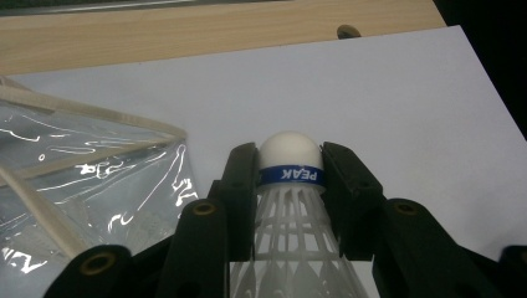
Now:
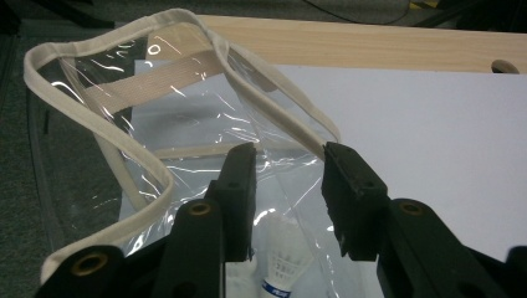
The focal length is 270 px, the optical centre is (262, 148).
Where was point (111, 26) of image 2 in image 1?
out of view
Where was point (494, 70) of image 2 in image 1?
[339, 36]
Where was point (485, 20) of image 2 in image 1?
out of view
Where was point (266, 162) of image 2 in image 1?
[108, 168]
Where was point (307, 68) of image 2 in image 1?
[148, 64]
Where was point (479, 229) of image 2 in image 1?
hidden
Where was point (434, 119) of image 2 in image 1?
[279, 94]
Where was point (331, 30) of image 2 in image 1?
[178, 16]
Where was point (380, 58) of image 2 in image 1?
[232, 39]
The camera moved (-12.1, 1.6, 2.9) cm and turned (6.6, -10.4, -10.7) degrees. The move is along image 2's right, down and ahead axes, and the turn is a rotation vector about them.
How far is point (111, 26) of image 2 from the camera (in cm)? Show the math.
In image 1: out of view, so can't triangulate
Estimated depth ~ 107.5 cm
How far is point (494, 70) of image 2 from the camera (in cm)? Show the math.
In image 1: (339, 36)
Lens distortion: small
Corrected for the turn = (339, 36) rotated by (-6.6, 10.4, 10.7) degrees = (409, 85)
Parallax in x = 409 - 494 = -85 px
Pixels from centre = 409 - 262 = 147 px
Depth = (focal length * move right - pixels from centre * move ahead) / parallax = (270 * (-12.1) - 147 * 2.9) / (-85) = (-3267 - 426.3) / (-85) = -3693.3 / (-85) = 43.5 cm
